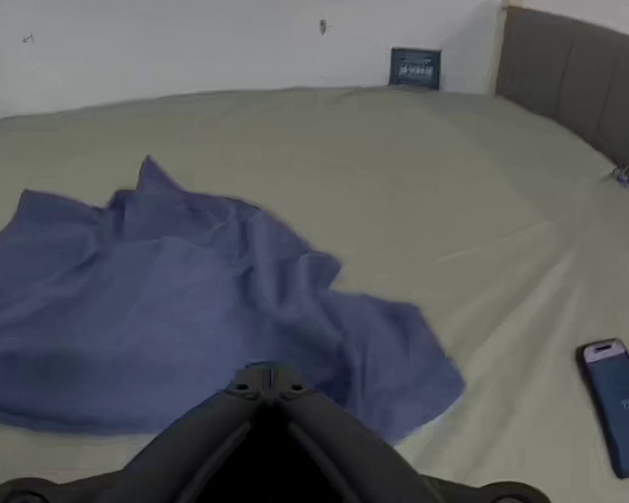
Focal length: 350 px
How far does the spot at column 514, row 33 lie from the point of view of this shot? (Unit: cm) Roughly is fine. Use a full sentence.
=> The z-distance from the camera to the spot at column 514, row 33 is 82 cm.
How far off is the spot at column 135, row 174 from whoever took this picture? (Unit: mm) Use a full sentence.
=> The distance from the camera to the spot at column 135, row 174 is 528 mm.
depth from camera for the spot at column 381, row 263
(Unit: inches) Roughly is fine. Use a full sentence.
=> The spot at column 381, row 263 is at a depth of 15 in.
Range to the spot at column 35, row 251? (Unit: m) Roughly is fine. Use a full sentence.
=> From the lens, the spot at column 35, row 251 is about 0.35 m away.
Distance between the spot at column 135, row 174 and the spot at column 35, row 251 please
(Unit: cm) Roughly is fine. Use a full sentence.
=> The direct distance between the spot at column 135, row 174 and the spot at column 35, row 251 works out to 23 cm.
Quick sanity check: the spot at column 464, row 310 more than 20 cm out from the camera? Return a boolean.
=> true
